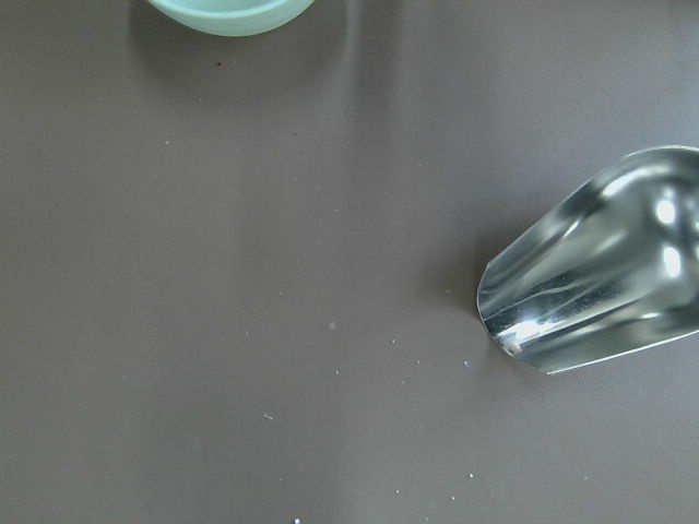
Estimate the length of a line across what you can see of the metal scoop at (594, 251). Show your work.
Physical span: about 9.8 cm
Edges: (577, 190), (624, 353)
Span in the image = sqrt((624 - 577)^2 + (353 - 190)^2) = 170 px
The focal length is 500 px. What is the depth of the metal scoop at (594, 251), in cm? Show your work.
Depth = focal length * physical span / span in the image = 500 * 9.8 / 170 = 28.8 cm
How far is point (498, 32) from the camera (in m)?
0.315
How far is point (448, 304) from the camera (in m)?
0.300
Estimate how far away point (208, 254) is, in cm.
30.3
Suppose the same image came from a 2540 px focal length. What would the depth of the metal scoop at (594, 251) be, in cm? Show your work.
Depth = focal length * physical span / span in the image = 2540 * 9.8 / 170 = 146.4 cm
